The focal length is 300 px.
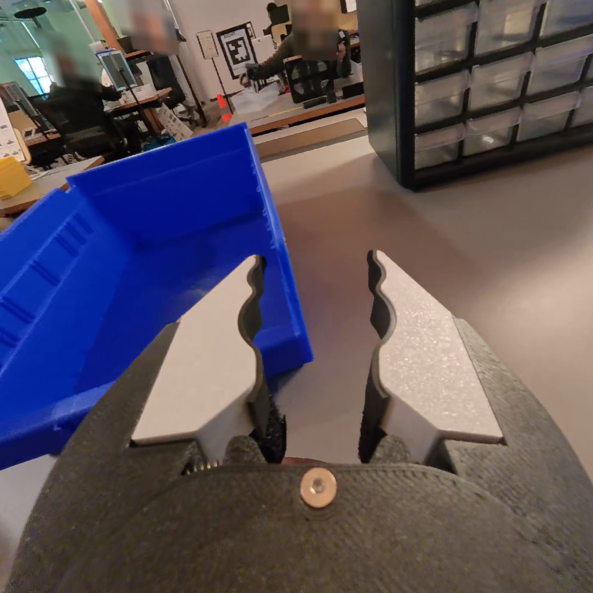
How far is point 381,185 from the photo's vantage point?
1.204 feet

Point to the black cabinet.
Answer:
[384,69]

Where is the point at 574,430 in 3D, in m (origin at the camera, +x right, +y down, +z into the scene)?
(0.138, 0.066, 0.138)

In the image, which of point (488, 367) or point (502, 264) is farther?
point (502, 264)

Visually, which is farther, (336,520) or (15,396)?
(15,396)

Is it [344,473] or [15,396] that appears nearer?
[344,473]

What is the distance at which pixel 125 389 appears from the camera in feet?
0.249

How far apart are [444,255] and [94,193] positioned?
0.388 metres

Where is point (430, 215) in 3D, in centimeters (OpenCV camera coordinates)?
(14.0, -8.5, 29.4)

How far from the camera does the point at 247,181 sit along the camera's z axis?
375mm

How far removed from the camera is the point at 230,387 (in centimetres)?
7.4

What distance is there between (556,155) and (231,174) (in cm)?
38.1

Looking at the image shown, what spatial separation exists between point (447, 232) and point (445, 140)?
0.357 ft

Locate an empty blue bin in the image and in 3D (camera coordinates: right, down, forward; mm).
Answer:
[155,240], at (-185, -76, 409)

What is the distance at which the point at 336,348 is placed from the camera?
21.2 cm

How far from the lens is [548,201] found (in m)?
0.261

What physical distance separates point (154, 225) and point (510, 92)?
431 millimetres

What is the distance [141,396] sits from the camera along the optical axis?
74 mm

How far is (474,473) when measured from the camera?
5.4 cm
